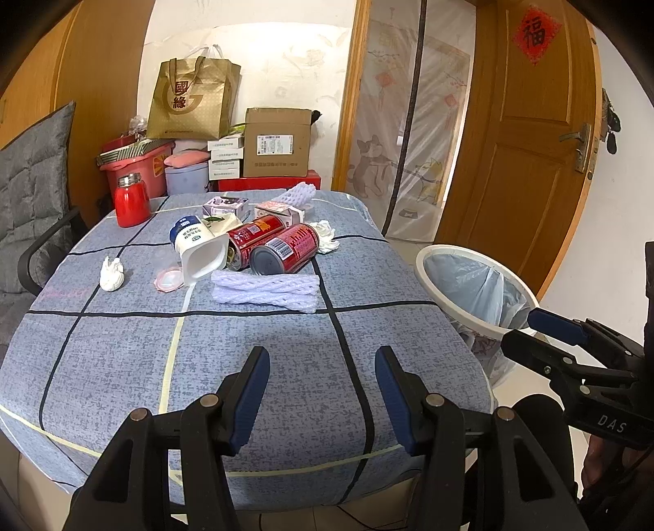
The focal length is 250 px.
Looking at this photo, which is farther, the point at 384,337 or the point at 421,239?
the point at 421,239

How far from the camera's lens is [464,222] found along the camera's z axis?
4.158 feet

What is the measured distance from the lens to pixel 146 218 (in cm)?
41.5

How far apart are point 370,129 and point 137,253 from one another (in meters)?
1.308

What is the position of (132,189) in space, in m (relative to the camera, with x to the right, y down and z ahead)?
(-0.383, -0.192, 0.365)

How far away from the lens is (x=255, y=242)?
0.981 feet

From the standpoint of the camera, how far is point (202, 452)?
0.052 metres

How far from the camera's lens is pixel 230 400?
3.05 inches

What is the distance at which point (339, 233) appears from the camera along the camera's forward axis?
411 millimetres

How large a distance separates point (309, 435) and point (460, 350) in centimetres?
17.9

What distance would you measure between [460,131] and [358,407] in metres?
1.708

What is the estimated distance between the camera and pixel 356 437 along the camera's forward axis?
159 mm

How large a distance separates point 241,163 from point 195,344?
827 millimetres

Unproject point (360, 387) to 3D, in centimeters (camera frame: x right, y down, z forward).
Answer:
(2.9, 8.3, 19.0)

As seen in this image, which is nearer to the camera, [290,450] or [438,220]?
[290,450]

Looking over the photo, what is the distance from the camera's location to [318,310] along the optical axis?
0.858 ft

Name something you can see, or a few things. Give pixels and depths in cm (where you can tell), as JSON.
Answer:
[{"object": "gold bag", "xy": [191, 102], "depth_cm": 58.0}, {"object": "red jar", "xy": [131, 200], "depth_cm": 37.0}, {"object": "crumpled tissue", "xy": [112, 273], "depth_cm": 23.3}, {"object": "blue checked table", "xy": [293, 367], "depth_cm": 20.1}, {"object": "white yogurt cup", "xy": [200, 249], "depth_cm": 25.1}, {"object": "wooden door", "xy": [531, 135]}]

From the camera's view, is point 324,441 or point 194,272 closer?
point 324,441
